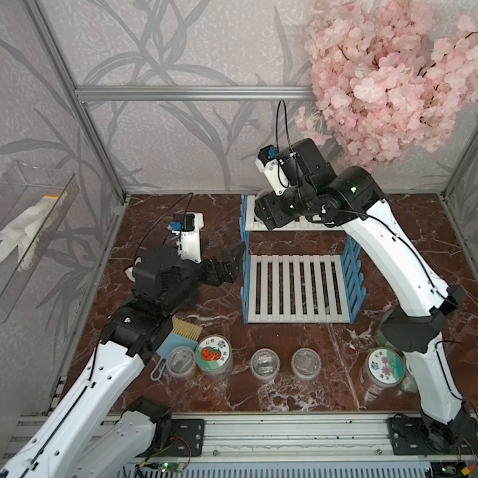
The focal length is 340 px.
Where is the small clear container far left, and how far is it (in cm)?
(181, 362), 80.0 cm
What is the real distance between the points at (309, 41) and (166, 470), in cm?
96.7
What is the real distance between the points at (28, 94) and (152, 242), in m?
0.505
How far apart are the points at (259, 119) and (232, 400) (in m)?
0.772
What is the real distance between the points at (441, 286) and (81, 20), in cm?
98.1
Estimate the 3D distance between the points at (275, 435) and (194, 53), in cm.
95.2
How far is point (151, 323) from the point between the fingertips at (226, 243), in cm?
24.6
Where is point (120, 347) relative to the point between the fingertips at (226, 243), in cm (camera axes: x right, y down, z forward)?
-12.5, 13.7, -22.8
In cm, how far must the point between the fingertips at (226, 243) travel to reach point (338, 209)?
30.2
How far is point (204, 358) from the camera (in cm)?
77.8
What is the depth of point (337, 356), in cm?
86.8
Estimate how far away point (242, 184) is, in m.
1.244
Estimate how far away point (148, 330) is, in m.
0.510
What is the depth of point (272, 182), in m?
0.647
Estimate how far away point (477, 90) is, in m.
0.729
